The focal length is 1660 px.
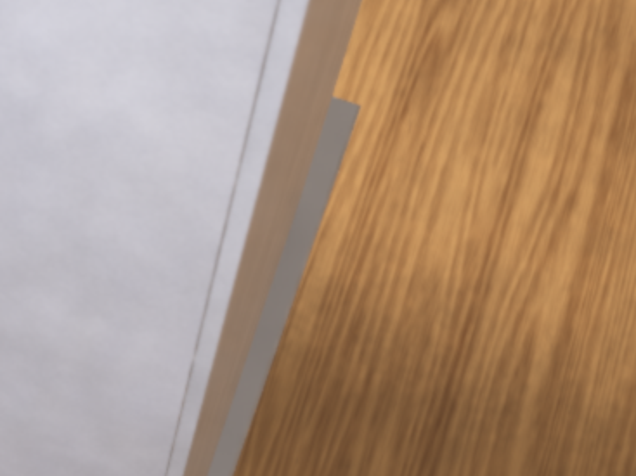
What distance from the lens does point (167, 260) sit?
27.5cm

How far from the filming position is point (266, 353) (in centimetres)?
90.2

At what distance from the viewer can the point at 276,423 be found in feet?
5.581

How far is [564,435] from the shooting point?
1748 mm

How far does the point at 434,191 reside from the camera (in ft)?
6.120
